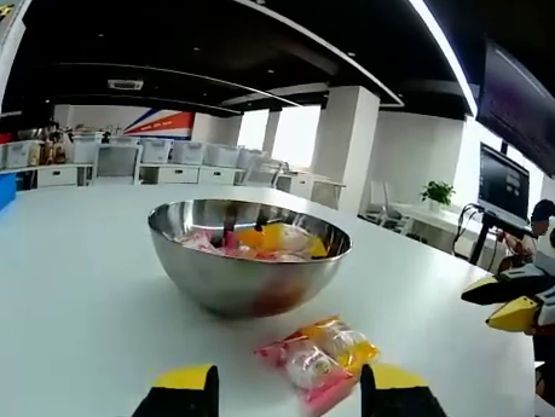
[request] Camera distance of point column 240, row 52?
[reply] Approximately 3713 mm.
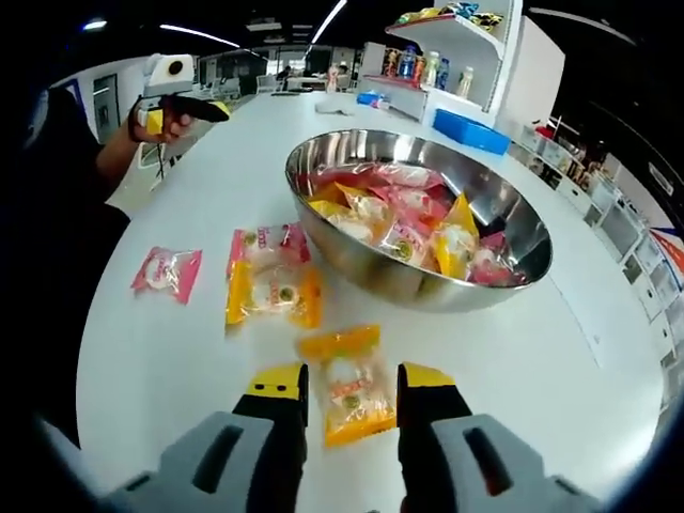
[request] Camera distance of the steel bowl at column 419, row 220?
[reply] Approximately 160 mm.
